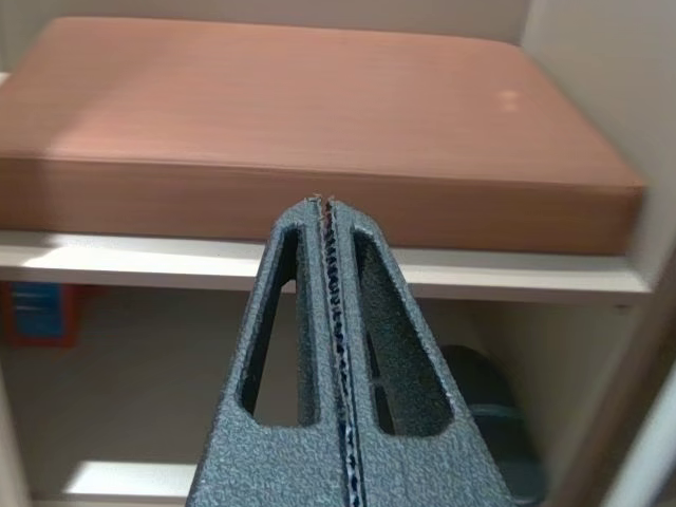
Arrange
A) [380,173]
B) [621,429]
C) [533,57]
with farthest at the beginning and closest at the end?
[533,57], [621,429], [380,173]

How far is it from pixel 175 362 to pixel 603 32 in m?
0.728

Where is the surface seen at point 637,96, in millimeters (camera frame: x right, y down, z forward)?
(307, -163, 747)

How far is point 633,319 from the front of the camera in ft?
2.407

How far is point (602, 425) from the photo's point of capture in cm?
81.2

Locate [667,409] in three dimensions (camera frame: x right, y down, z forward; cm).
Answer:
(32.6, 15.7, 72.0)

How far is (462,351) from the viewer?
1085 mm

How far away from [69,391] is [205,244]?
0.431 m

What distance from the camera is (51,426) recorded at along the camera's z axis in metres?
0.901

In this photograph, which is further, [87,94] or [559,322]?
[559,322]

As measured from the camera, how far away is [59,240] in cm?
65.9

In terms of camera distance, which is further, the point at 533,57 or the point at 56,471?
the point at 533,57

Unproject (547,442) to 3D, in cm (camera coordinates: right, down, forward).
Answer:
(26.5, 24.3, 90.7)

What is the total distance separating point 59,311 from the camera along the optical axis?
3.210ft

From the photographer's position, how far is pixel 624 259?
74.4 centimetres

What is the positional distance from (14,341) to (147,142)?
0.532 meters

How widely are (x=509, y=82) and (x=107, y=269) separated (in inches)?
22.07

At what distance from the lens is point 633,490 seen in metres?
0.784

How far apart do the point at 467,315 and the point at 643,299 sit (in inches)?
19.18

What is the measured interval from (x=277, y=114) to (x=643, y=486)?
22.40 inches

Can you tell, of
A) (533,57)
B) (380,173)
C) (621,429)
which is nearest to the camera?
(380,173)

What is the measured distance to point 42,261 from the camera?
63.6 cm
